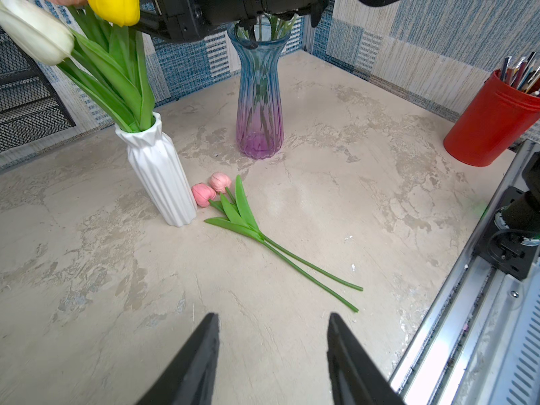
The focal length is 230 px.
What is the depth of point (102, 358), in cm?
28.6
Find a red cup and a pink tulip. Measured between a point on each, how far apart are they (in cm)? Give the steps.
Red cup: pixel (502, 111), depth ≈ 42.9 cm
Pink tulip: pixel (203, 191), depth ≈ 40.1 cm
Gap across the image ≈ 57.7 cm
Depth gap = 42.9 - 40.1 = 2.8 cm
Straight-line distance = √(gap across the image² + depth gap²) = √(57.7² + 2.8²) = 57.8 cm
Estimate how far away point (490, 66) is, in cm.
55.3
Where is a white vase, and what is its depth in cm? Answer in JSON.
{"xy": [154, 159], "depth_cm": 28.5}
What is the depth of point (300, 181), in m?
0.469
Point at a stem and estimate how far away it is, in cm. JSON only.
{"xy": [268, 246], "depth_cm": 37.0}
